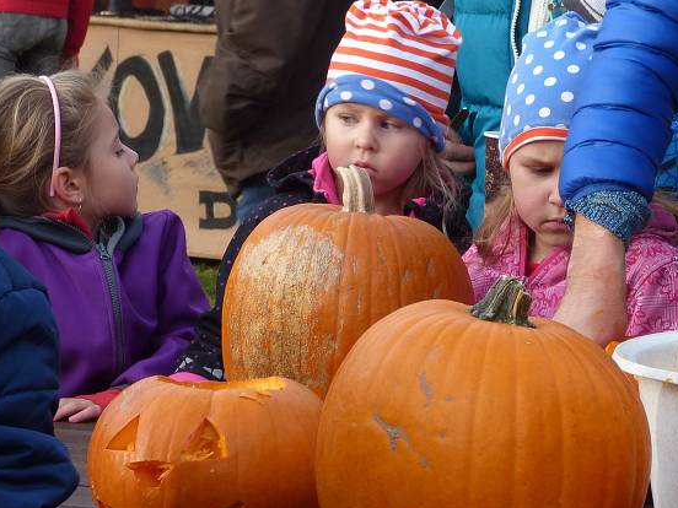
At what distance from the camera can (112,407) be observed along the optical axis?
7.12ft

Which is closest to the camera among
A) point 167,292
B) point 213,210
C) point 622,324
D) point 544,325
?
point 544,325

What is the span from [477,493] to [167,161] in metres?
6.29

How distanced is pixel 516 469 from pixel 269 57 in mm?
3294

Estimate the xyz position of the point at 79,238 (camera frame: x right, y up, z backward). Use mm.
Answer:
(-602, 35, -3359)

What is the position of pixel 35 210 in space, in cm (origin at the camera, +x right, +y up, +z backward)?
(-72, 10, -342)

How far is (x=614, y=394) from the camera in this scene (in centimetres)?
186

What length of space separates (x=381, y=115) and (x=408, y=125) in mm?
71

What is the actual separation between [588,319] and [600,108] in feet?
1.37

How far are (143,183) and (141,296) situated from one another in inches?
180

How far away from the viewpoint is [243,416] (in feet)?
6.94

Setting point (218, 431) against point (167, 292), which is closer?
point (218, 431)

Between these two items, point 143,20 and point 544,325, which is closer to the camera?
point 544,325

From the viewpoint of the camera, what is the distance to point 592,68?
2715mm

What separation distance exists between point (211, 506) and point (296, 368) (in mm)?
688

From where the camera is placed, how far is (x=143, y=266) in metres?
3.46

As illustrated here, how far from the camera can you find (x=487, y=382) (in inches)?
71.9

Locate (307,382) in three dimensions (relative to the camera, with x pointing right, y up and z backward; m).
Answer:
(-0.06, -0.24, -2.72)

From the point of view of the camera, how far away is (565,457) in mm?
1817

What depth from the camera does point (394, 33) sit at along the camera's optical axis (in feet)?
11.5

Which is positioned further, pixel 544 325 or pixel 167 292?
pixel 167 292

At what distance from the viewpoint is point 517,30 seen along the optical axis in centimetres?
351

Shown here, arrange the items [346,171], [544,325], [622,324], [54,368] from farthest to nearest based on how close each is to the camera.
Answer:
[346,171]
[622,324]
[544,325]
[54,368]
